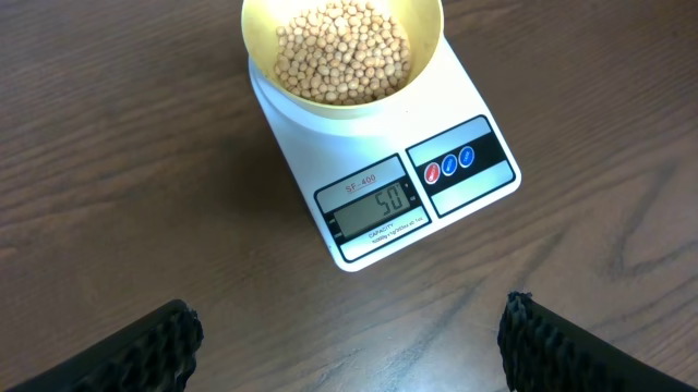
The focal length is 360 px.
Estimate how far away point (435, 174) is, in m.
0.26
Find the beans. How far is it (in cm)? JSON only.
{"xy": [340, 49], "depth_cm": 23.9}
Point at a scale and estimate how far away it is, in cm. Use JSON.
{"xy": [308, 163], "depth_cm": 24.9}
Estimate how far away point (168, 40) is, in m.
0.29
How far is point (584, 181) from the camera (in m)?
0.28
